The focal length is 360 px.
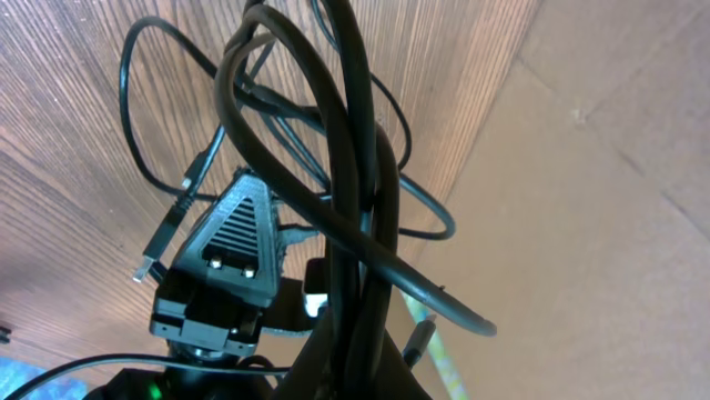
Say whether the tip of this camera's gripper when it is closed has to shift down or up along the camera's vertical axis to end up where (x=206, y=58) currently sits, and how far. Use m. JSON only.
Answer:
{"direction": "up", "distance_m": 0.159}

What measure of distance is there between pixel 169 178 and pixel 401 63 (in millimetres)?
293

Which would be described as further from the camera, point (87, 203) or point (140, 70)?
point (87, 203)

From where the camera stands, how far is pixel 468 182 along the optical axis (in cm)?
63.5

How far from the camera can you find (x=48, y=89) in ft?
0.952

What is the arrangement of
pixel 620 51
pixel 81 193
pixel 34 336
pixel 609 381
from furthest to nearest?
pixel 34 336, pixel 609 381, pixel 81 193, pixel 620 51

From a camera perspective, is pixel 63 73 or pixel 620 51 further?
pixel 620 51

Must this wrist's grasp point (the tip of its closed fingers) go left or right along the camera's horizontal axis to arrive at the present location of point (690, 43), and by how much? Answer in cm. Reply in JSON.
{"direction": "right", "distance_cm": 27.5}

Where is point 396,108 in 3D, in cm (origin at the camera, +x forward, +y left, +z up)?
(45.6, -5.1, 11.6)

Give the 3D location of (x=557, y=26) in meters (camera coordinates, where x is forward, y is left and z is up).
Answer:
(0.397, -0.224, 0.194)

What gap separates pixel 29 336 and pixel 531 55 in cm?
84.1

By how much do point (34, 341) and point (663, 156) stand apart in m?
0.892

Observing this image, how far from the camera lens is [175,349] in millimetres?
262

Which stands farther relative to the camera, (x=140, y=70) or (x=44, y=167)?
(x=44, y=167)

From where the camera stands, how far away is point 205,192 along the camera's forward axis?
1.481ft

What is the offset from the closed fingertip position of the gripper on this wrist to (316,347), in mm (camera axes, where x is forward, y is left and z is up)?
(-25, 7, 5)

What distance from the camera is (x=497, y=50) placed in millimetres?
437

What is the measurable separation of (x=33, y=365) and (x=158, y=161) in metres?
0.559

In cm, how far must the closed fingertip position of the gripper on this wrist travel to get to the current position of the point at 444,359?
95.4

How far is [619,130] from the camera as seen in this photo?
36.5 cm

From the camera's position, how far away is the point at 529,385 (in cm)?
62.0

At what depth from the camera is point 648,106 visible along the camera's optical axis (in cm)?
33.4

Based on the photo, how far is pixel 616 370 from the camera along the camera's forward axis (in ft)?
1.453

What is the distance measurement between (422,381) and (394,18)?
0.871m

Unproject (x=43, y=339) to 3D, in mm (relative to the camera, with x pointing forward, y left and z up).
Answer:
(587, 513, -228)

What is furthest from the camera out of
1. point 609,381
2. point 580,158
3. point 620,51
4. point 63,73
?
point 609,381

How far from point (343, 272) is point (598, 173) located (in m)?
0.426
